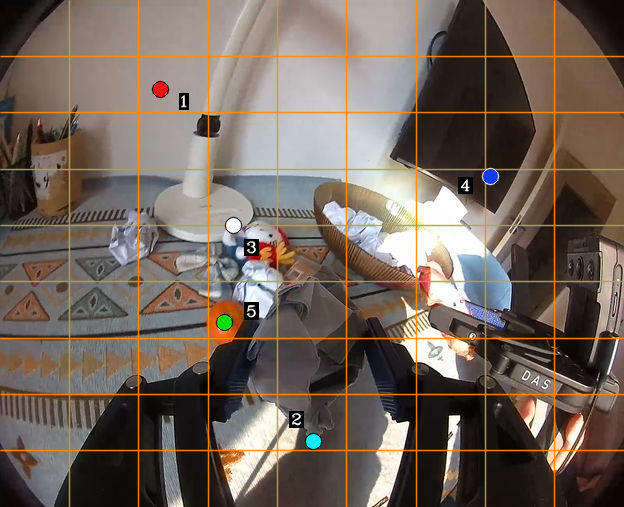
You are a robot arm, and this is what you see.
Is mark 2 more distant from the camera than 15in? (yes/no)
no
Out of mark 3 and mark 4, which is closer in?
Checking mark 3 against mark 4, the one with less depth is mark 3.
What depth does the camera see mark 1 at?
Relative to the camera, mark 1 sits at a depth of 9.9in.
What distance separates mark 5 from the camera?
The camera is separated from mark 5 by 7.6in.
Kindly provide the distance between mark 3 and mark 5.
A string stretched from mark 3 to mark 5 would measure 6.6in.
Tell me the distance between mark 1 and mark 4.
Mark 1 and mark 4 are 41.1in apart.
